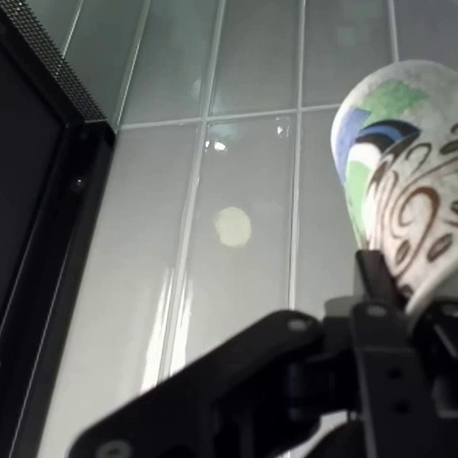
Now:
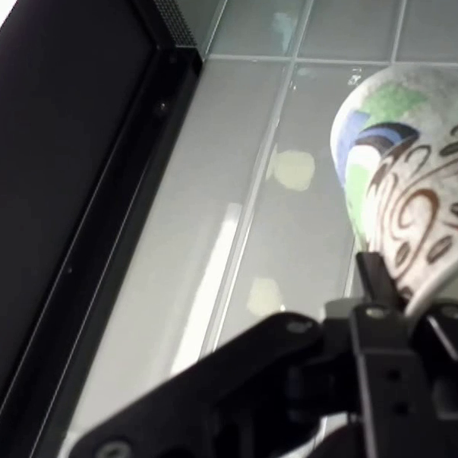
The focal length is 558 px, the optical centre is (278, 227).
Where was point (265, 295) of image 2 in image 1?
hidden
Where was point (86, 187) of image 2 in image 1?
[7, 277]
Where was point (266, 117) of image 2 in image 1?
[186, 178]
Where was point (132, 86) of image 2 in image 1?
[44, 167]
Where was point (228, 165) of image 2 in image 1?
[154, 231]
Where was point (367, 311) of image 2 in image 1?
on the gripper
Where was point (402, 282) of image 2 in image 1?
moved
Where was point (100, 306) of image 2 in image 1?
[37, 400]
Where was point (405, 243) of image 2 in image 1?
moved
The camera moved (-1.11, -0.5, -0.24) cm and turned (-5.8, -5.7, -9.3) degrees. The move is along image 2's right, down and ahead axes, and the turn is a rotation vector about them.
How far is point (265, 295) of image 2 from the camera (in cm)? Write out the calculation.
Same point in image 1: hidden, so can't triangulate
Depth by eye ≈ 48.9 cm
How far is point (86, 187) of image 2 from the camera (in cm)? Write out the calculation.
Same point in image 1: (7, 277)
Lens distortion: small
Corrected for the turn = (7, 277) rotated by (5.8, 5.7, 9.3) degrees = (73, 182)
Parallax in x = 73 - 86 = -13 px
Pixels from centre = 73 - 278 = -205 px
Depth = (focal length * move right - pixels from centre * move ahead) / parallax = (558 * (-1.11) - (-205) * (-0.24)) / (-13) = (-619.38 - 49.2) / (-13) = -668.58 / (-13) = 51.4 cm
